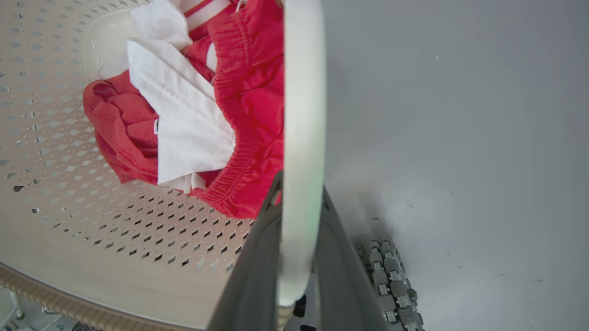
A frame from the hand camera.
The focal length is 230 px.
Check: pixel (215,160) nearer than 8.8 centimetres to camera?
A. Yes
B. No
B
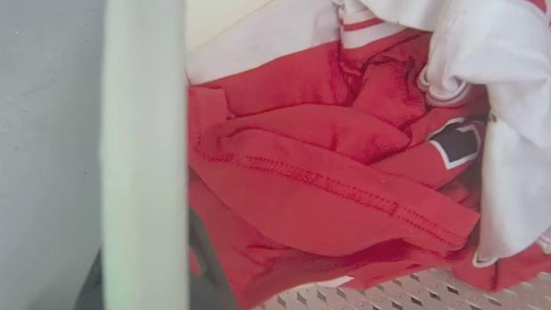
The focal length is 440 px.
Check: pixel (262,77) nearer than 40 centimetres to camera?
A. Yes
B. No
A
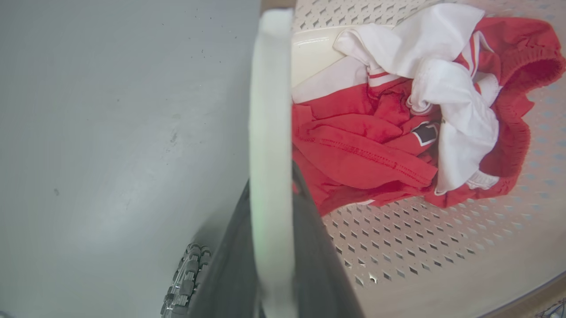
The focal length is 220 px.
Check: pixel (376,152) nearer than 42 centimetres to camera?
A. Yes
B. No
A
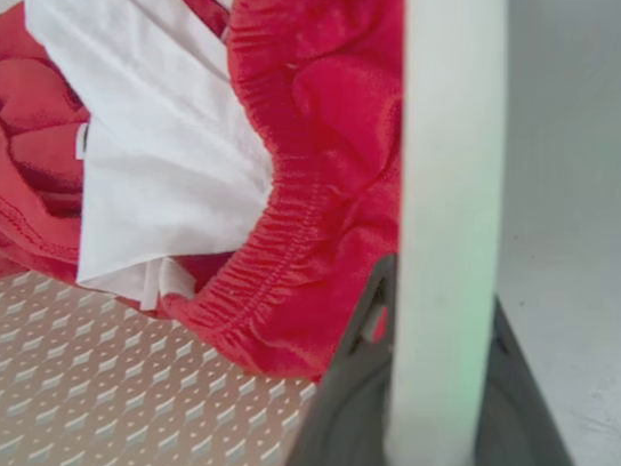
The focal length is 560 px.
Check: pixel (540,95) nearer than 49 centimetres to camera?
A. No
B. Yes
B
